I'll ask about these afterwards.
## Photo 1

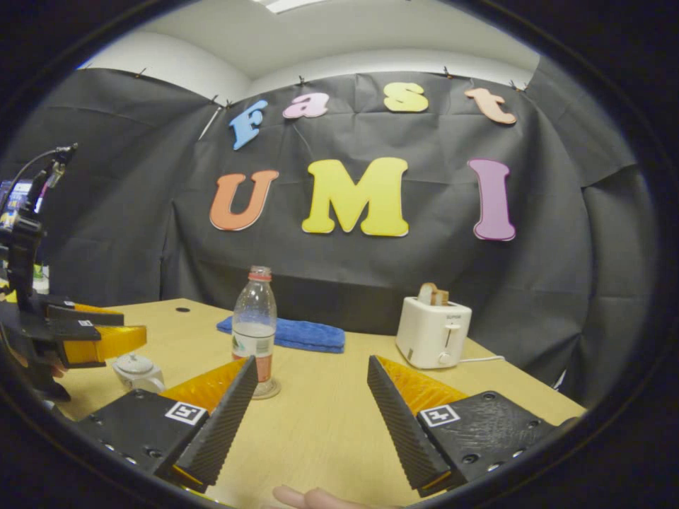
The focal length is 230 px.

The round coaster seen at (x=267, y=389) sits 0.290 m from the camera.
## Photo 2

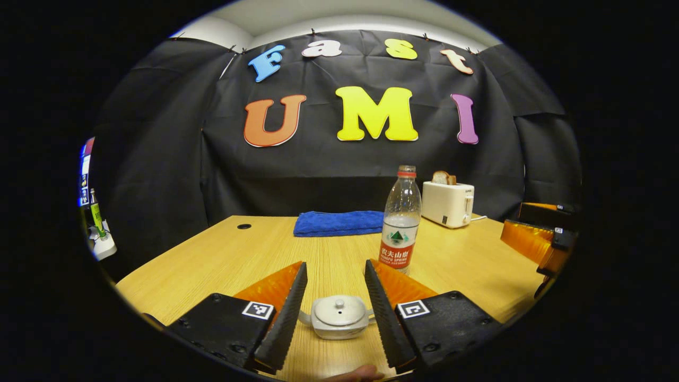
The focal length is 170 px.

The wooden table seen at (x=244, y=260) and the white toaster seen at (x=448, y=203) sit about 0.609 m from each other.
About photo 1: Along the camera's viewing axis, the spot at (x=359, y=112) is 0.838 m out.
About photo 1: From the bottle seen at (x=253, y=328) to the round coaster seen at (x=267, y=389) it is 0.135 m.
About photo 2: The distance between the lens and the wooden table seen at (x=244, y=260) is 0.316 m.
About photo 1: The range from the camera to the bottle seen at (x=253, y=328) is 0.269 m.
